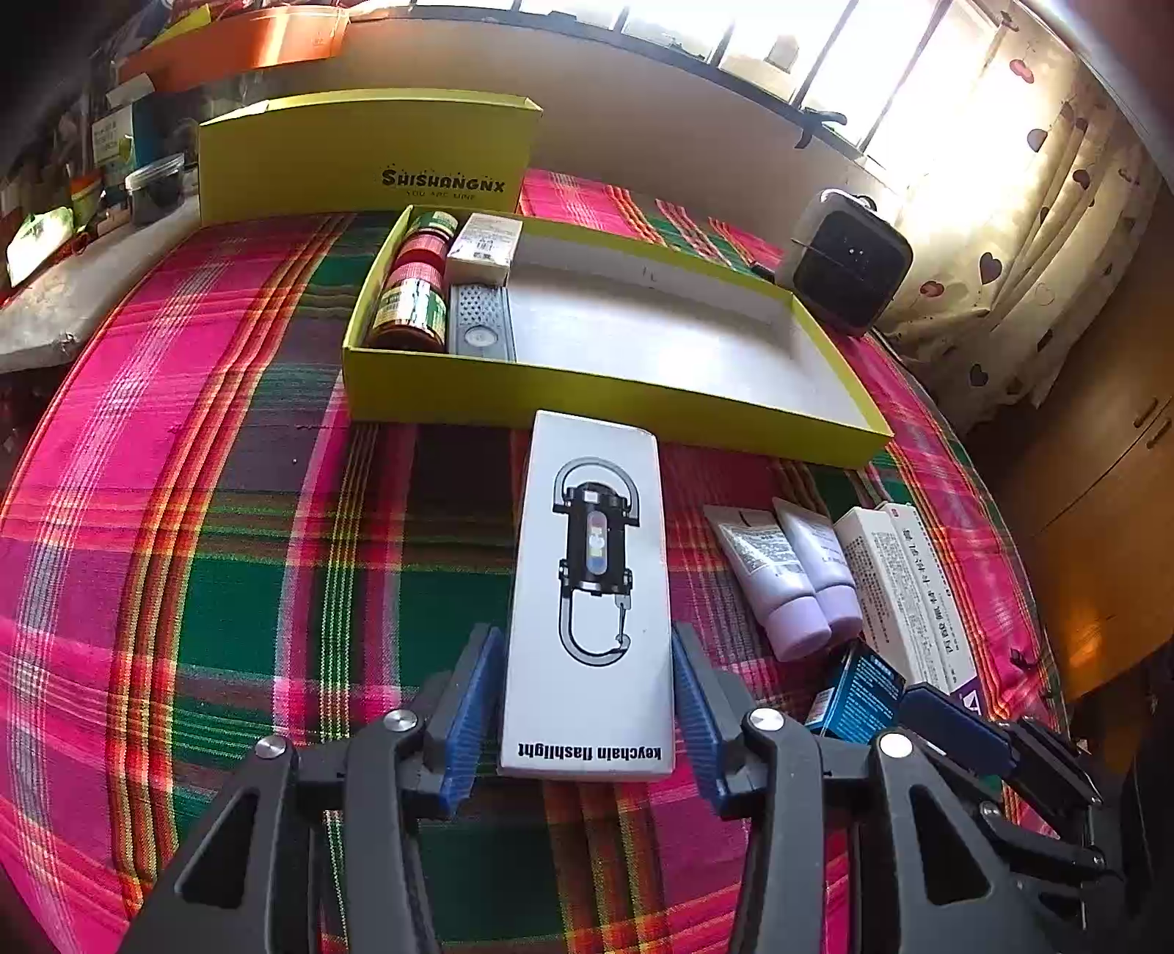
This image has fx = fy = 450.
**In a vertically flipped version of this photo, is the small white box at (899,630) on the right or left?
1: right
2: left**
1

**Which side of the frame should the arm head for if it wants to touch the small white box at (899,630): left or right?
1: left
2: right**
2

